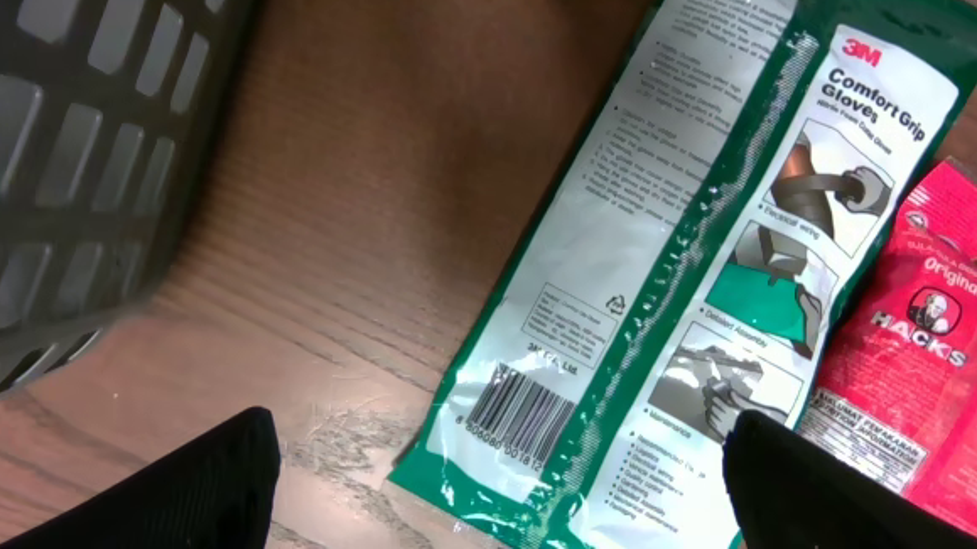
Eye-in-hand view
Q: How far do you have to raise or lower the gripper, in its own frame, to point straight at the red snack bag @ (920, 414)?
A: 7.9 cm down
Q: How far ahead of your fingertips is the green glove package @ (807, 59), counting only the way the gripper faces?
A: 16.8 cm
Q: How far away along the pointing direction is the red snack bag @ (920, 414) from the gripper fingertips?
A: 9.0 cm
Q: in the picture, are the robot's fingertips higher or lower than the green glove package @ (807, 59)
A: lower
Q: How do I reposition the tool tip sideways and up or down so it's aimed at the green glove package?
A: 13.0 cm to the right, then 4.2 cm up
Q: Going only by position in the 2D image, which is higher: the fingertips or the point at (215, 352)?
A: the point at (215, 352)
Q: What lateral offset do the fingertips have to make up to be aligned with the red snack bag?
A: 16.4 cm to the right
